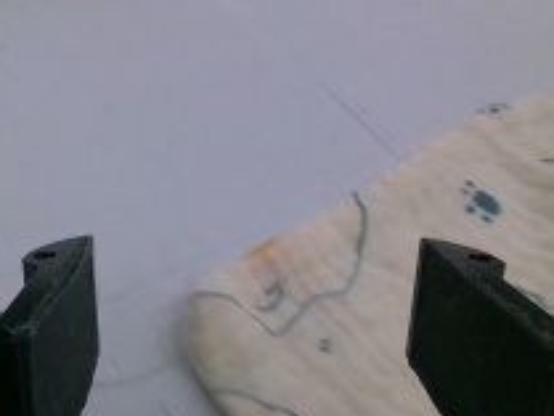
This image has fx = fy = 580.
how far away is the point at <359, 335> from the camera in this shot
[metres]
Estimated at 0.161 metres.

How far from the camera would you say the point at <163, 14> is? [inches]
Depth: 9.6 inches.

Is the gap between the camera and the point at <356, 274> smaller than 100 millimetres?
no

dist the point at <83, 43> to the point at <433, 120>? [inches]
I'd say 5.5 inches.

